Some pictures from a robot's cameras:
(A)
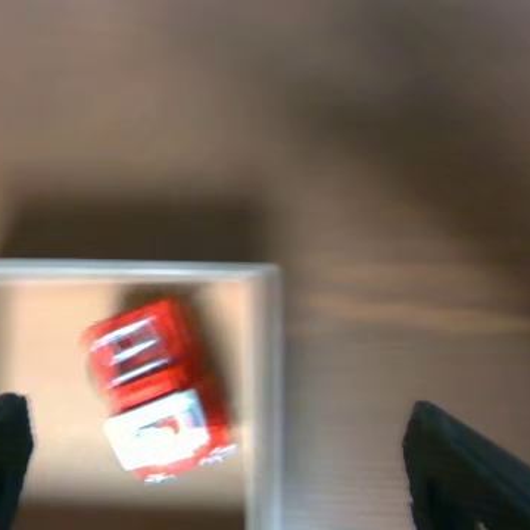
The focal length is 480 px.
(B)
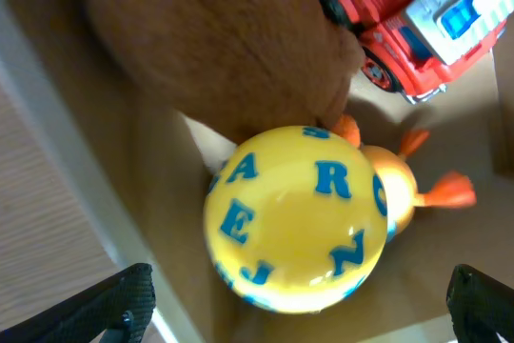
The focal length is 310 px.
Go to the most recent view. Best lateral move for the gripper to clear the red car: left.
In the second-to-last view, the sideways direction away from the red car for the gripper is right.
